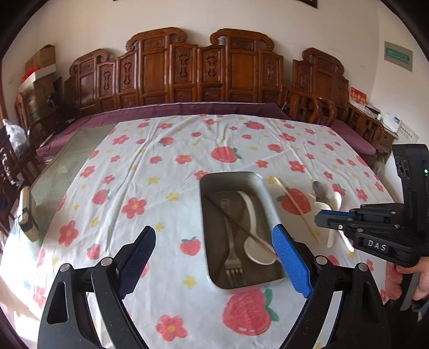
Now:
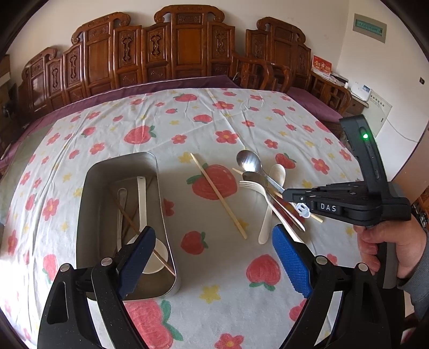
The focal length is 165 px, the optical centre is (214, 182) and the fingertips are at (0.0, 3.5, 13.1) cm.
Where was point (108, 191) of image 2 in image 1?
[207, 199]
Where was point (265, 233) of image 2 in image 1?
[332, 240]
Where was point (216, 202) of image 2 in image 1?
[299, 216]
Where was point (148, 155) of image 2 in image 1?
[254, 175]
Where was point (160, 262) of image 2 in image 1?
[272, 256]
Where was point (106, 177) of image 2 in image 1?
[209, 187]
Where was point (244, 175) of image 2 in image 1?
[316, 198]
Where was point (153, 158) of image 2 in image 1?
[258, 178]
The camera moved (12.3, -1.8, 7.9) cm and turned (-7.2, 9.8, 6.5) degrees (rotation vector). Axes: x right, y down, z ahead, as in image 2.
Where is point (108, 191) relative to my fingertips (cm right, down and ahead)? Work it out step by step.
In image 1: (207, 199)
Lens distortion: too large to triangulate
Estimated depth ≈ 25.0 cm
Right of the camera ≈ -18.9 cm
Down from the camera ≈ 1.5 cm
Offset = (right, down, depth) - fingertips = (-18.9, 1.5, 25.0) - (0.0, 3.5, 13.1) = (-18.9, -2.0, 11.9) cm
Is that point where the fingertips would close? no
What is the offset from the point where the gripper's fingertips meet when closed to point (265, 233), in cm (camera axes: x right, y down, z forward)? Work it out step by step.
In image 1: (332, 240)
Lens distortion: too large to triangulate
Estimated depth ≈ 22.6 cm
Right of the camera ≈ 7.5 cm
Down from the camera ≈ 7.4 cm
Offset = (right, down, depth) - fingertips = (7.5, 7.4, 22.6) - (0.0, 3.5, 13.1) = (7.5, 3.9, 9.5) cm
Is that point where the fingertips would close? no
